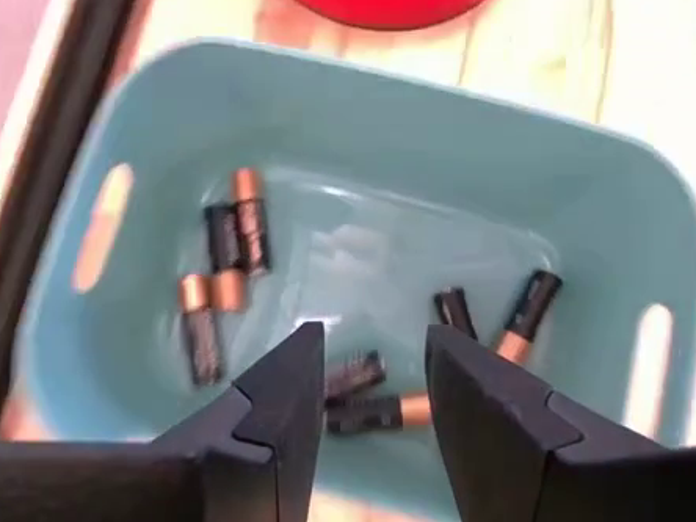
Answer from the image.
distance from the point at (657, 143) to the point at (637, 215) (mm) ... 95
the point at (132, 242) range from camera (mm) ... 194
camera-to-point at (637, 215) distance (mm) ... 181
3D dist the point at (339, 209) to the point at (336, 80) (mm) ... 74
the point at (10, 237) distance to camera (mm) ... 215
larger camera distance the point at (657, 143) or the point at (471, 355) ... point at (657, 143)
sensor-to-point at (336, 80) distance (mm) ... 172
